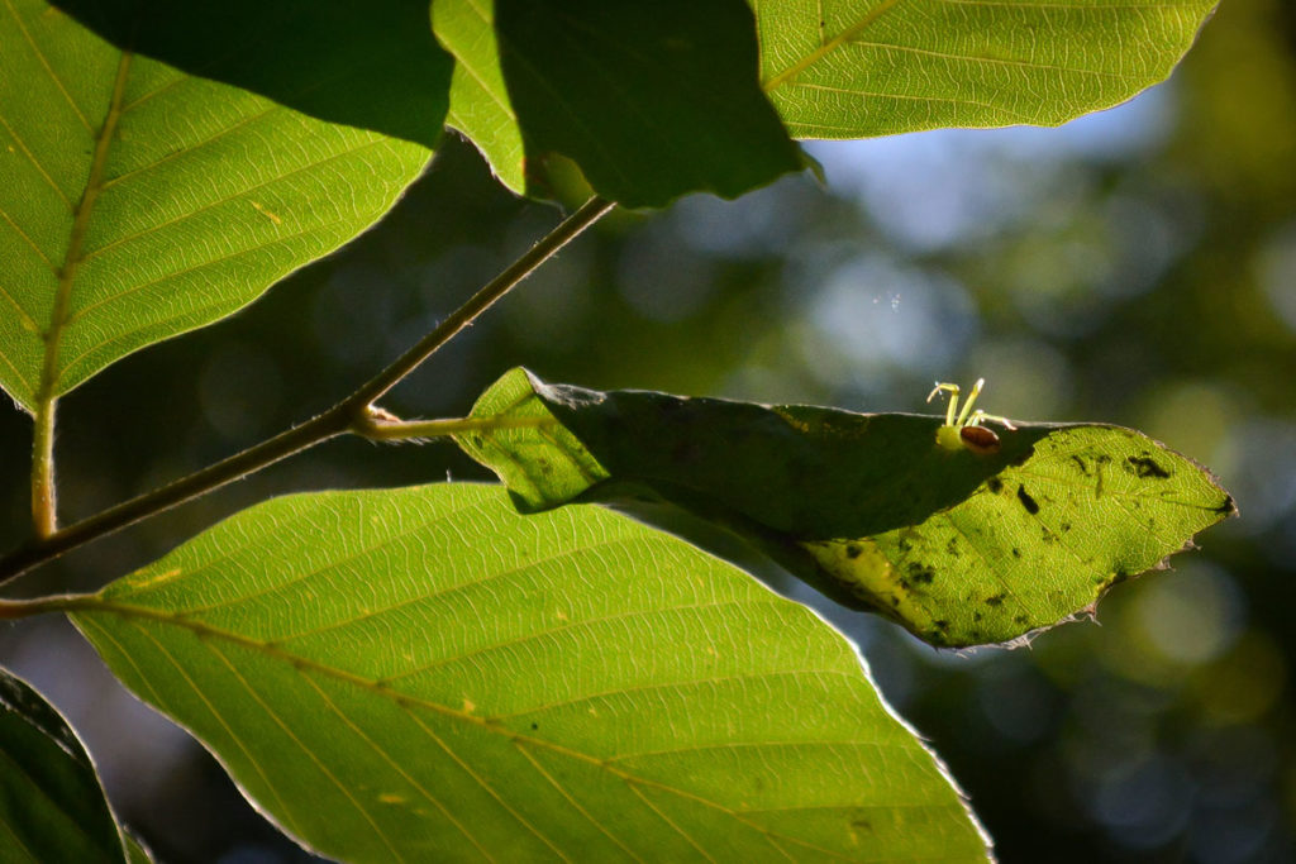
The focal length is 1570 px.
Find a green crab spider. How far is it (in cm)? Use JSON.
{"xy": [967, 421], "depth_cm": 14.0}
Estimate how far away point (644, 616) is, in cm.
16.5
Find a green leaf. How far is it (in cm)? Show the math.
Position in the image: (867, 499)
Endpoints: (457, 437), (1220, 520)
Size in the image = √((1220 - 457)² + (520 - 437)²) = 768 px
True size ≈ 6.8 cm
Depth = focal length × true size / size in the image = 1570 × 6.8 / 768 = 13.9 cm
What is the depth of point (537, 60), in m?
0.14
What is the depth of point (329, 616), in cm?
16.5
